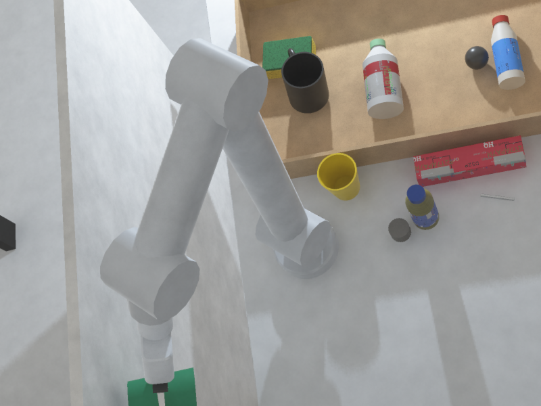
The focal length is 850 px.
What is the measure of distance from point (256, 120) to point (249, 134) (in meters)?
0.021

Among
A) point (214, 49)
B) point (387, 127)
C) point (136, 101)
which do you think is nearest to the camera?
point (214, 49)

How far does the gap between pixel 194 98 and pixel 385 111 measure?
0.606 m

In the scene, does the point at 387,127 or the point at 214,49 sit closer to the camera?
the point at 214,49

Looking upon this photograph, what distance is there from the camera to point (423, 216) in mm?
1446

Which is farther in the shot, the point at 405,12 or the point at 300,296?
the point at 405,12

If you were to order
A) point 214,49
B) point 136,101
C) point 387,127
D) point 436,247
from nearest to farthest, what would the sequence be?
1. point 214,49
2. point 436,247
3. point 387,127
4. point 136,101

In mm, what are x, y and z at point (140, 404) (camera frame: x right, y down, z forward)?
(-200, 310, 1313)

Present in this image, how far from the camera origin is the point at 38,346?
2.568 metres

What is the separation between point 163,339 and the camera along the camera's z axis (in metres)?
1.196

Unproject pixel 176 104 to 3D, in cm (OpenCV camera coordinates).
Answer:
(-22.1, -23.0, 199.8)

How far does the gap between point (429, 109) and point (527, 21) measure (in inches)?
9.69

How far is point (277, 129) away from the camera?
1.667 m

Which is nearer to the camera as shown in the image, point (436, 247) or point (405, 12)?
point (436, 247)

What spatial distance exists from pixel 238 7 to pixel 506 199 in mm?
655

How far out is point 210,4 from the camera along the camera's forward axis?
1828 millimetres

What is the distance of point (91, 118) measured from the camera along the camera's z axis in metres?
1.511

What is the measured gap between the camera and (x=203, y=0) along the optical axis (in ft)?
9.308

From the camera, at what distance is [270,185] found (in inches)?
49.60

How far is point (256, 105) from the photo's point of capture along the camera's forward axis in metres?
1.088

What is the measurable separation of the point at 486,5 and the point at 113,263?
0.927 meters

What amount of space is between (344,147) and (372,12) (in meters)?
0.293

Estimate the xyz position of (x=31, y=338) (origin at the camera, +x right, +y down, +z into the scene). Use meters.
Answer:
(-0.724, 0.411, 2.584)
